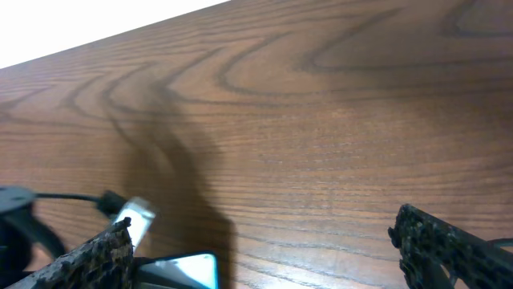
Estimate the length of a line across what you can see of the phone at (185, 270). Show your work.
Physical size ≈ 7.3 cm
Edge pixels: (138, 270), (216, 270)
Apparent size = 216 - 138 = 78 px
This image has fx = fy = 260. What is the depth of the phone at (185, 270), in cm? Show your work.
Distance from the camera = focal length · physical size / apparent size = 260 · 7.3 / 78 = 24.3 cm
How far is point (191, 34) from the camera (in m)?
0.352
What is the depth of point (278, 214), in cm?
27.6
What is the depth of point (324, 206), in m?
0.260
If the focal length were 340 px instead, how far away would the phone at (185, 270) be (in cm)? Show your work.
Distance from the camera = focal length · physical size / apparent size = 340 · 7.3 / 78 = 31.8 cm
